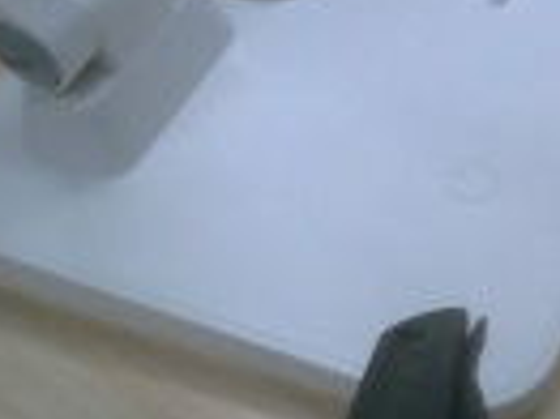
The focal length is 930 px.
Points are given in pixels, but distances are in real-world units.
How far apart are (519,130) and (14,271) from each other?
0.305ft

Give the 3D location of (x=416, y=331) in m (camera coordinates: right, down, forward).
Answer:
(0.014, 0.012, 0.092)

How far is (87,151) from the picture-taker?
179 mm

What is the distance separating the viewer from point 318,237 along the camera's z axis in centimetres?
16.6

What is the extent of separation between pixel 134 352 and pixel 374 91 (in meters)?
0.066

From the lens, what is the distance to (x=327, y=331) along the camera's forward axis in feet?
0.505

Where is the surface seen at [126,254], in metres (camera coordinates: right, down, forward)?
(-0.025, 0.008, 0.169)

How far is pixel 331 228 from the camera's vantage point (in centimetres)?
16.7

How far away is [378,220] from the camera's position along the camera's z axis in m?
0.166

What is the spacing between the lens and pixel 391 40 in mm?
193

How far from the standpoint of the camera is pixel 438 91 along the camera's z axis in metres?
0.183

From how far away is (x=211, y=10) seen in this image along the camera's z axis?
19.3 centimetres

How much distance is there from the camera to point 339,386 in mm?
152

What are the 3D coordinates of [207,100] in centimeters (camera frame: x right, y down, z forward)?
(-1.2, -2.0, 18.8)

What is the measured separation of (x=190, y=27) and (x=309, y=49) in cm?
2.3

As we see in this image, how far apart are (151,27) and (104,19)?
0.42 inches
